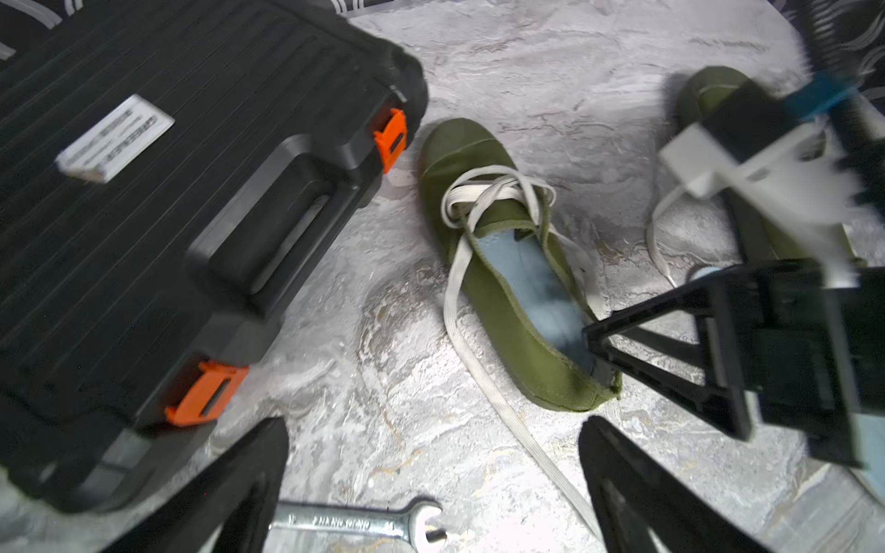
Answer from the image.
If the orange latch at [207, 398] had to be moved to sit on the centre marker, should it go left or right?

Right

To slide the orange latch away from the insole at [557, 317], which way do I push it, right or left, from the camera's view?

Left

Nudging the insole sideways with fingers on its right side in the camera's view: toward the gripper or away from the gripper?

Toward the gripper

